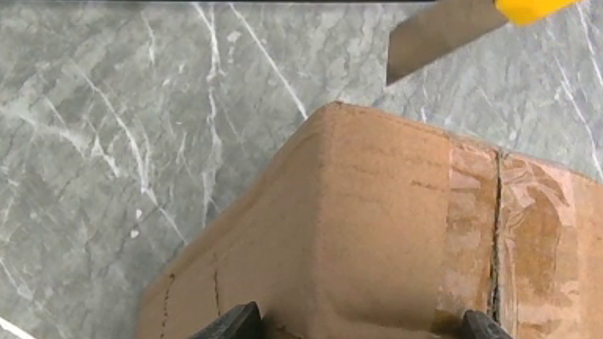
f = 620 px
**Would someone who claims the bare blade lies left of the image centre be mistaken?**
Yes

**Which side should I shove the bare blade from, left or right, so it slides out of the frame across the more distant side edge?**
Right

